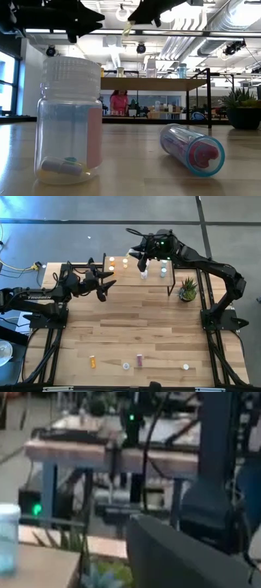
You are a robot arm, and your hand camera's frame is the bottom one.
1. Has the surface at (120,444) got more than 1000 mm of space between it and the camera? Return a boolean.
true
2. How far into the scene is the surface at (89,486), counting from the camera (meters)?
Its depth is about 2.857 m.
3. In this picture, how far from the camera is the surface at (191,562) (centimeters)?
Somewhere near 8.5 cm.
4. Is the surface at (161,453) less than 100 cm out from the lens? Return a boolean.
false
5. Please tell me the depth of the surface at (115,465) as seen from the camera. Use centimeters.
Roughly 176.1 cm.
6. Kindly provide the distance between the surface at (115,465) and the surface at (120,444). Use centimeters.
Best guess: 9.3 cm.
